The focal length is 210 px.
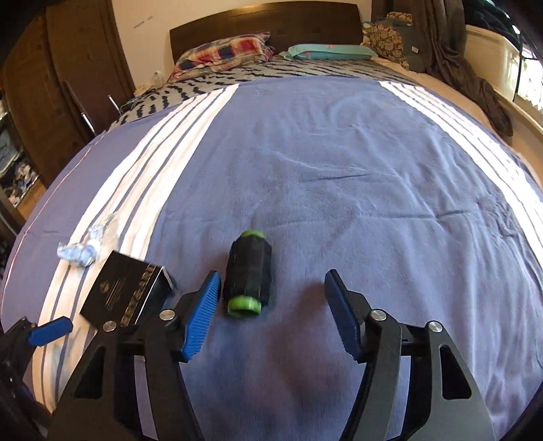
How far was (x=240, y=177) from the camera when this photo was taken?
8.34 inches

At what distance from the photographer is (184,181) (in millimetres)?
225

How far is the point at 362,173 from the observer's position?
19.5cm

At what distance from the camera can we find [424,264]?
0.12 meters

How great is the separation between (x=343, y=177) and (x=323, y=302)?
12.5cm

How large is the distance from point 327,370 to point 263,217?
12.2 cm

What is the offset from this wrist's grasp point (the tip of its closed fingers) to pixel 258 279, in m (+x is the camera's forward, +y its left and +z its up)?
(-0.019, 0.008, 0.007)

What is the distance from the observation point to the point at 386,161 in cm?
20.8

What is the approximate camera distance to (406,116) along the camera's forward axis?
0.30m

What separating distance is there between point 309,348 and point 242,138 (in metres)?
0.26

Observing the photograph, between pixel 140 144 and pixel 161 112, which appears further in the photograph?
pixel 161 112

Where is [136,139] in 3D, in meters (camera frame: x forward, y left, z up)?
(0.405, 0.328, 0.205)

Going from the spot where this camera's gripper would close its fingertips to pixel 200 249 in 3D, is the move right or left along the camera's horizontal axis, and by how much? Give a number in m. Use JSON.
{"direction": "left", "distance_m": 0.057}

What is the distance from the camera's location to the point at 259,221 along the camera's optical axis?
6.60 inches

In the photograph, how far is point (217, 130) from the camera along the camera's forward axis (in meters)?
0.31

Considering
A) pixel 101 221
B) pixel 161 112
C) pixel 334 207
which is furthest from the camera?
pixel 161 112

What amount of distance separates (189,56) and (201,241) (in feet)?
4.64

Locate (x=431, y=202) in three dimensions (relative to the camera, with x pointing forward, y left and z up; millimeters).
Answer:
(164, -161, 21)

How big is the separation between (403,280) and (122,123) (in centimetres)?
99.5

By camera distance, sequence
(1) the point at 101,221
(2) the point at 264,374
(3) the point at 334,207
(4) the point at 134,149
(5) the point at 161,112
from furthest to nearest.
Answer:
(5) the point at 161,112 > (4) the point at 134,149 > (1) the point at 101,221 > (3) the point at 334,207 > (2) the point at 264,374

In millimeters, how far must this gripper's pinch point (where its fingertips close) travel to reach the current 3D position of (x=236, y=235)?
51

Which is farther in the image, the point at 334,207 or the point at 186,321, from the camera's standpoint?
the point at 334,207

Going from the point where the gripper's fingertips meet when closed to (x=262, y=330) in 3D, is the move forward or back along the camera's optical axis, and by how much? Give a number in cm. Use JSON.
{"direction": "back", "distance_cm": 2.0}

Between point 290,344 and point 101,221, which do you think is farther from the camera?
point 101,221

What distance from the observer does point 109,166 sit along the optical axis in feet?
1.12

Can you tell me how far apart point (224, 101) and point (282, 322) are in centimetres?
48.9

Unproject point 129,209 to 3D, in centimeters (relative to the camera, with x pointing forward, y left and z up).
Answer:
(21.6, 17.4, 1.8)
